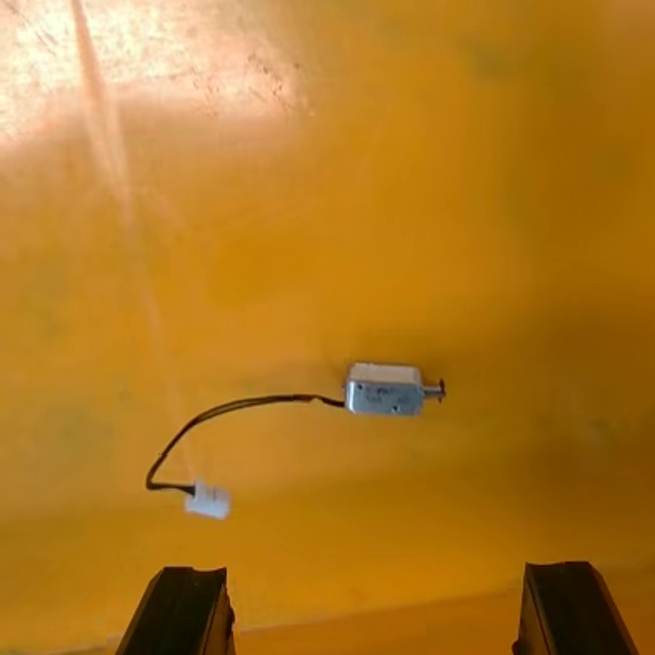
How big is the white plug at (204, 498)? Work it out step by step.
Actual size ≈ 1.3 cm
Opposite edges: (187, 495), (228, 504)
Size in the image = √((228 - 187)² + (504 - 495)²) = 42 px
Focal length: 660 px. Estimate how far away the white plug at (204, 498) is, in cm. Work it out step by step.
Depth = focal length × actual size / size in the image = 660 × 1.3 / 42 = 20.4 cm
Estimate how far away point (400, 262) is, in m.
0.179
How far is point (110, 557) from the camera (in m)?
0.203
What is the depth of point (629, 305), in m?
0.187
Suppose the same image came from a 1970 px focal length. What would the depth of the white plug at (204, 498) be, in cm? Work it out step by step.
Depth = focal length × actual size / size in the image = 1970 × 1.3 / 42 = 61.0 cm
